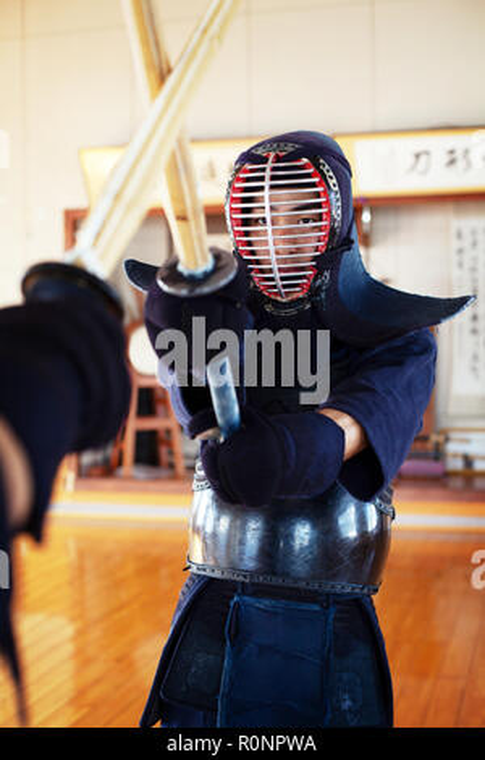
- farther item, pixel (220, 474) vs the do chest protector near (291, 540): the do chest protector near (291, 540)
- the kendo mask near (309, 244) distance from viewpoint: 2.0 metres
- camera depth of the metal face grille of mask near (280, 223): 2.0 metres
